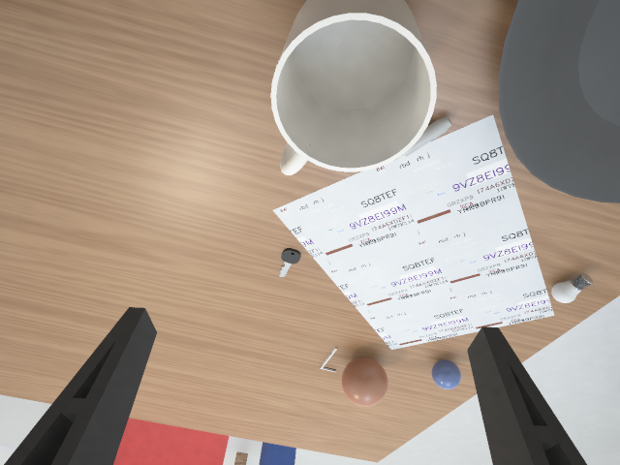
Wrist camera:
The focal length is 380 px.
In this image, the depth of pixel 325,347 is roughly 0.556 m.
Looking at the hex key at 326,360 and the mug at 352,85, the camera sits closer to the mug.
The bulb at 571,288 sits 0.398 m from the camera.
